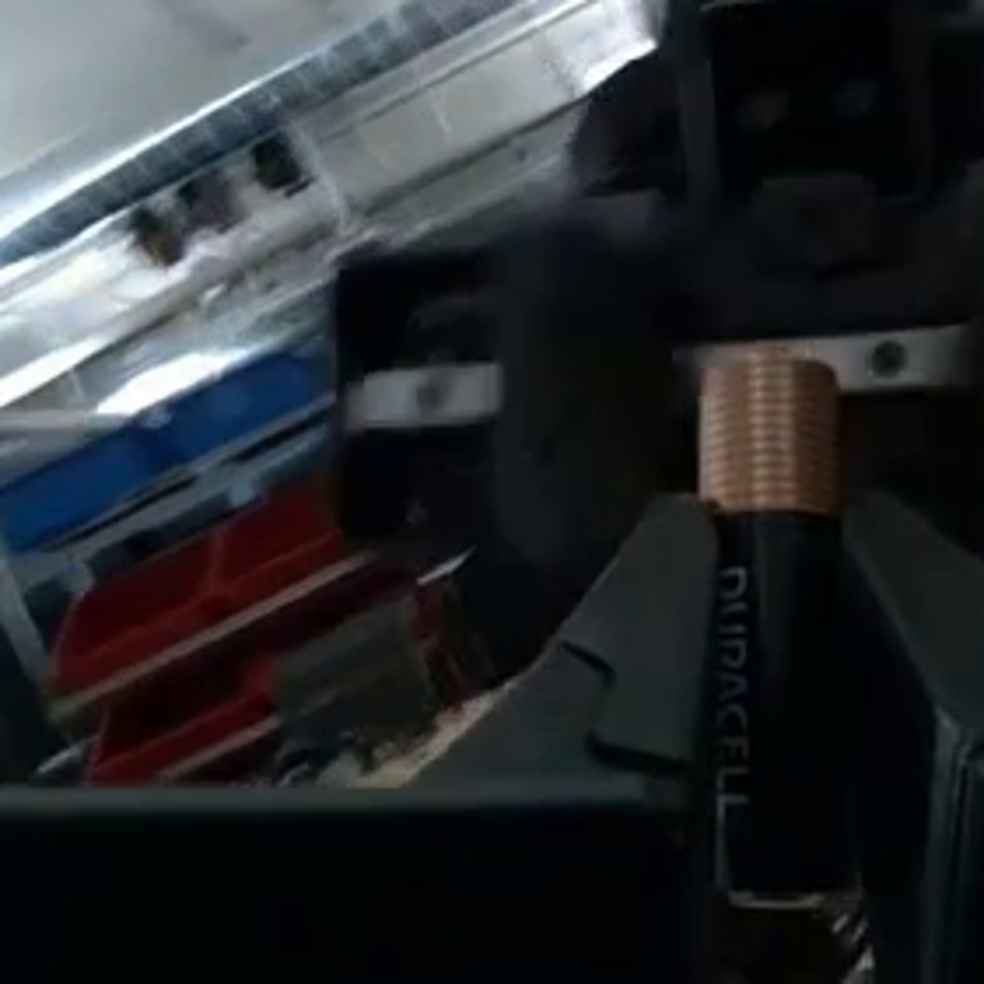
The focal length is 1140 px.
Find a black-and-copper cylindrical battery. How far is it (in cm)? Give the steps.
Position in the image: (772, 390)
Edge pixels: (768, 351), (777, 894)
Size in pixels = sqrt((777 - 768)^2 + (894 - 351)^2) = 543 px
True size ≈ 4.8 cm
Depth = focal length * true size / size in pixels = 1140 * 4.8 / 543 = 10.1 cm
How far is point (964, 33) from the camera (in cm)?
21.3
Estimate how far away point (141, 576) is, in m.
3.54
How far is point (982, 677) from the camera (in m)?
0.07
